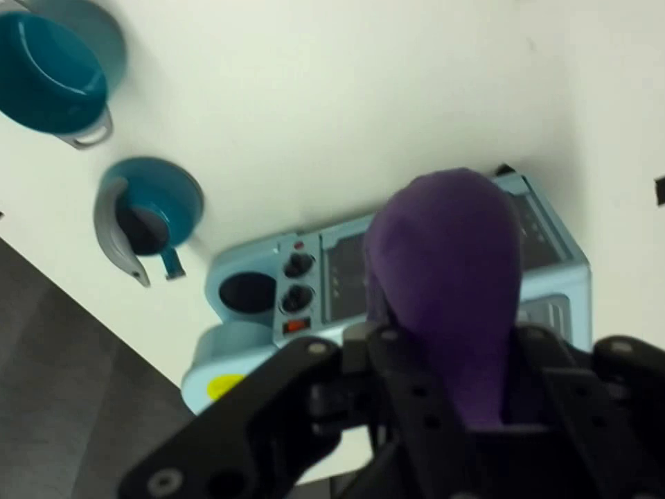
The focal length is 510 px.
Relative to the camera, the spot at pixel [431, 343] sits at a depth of 132 mm.
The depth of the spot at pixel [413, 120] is 569 mm.
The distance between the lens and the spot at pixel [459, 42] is 517 mm.
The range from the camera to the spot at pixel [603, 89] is 556 mm.
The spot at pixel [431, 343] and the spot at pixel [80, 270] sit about 667 mm from each other.
